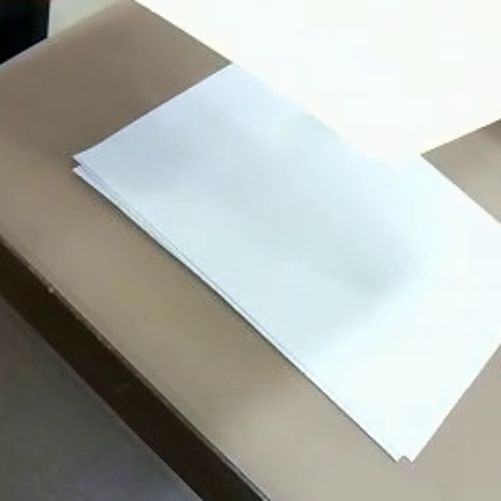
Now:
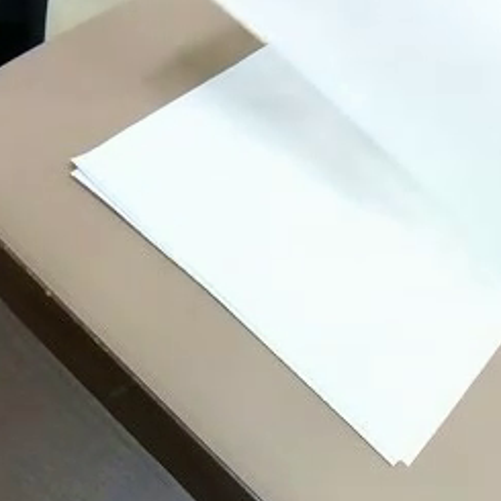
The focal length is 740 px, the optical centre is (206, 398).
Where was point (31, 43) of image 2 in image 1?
[34, 40]
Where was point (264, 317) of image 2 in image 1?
[267, 313]
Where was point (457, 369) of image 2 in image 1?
[460, 364]
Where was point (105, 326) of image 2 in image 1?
[107, 322]
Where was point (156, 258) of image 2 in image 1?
[158, 254]
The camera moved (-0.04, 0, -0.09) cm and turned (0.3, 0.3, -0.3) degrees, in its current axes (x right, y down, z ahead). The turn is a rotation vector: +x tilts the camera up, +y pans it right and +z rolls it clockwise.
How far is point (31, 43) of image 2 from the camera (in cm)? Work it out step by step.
Same point in image 1: (34, 40)
Lens distortion: too large to triangulate
Depth by eye: about 74.1 cm
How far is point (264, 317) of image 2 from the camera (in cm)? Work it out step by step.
Same point in image 1: (267, 313)
Lens distortion: small
With the camera's turn undone = (267, 313) rotated by (-0.3, -0.3, 0.3) degrees = (263, 317)
Shift in x = 263 - 264 = -1 px, too small to triangulate
Depth by eye: about 46.9 cm
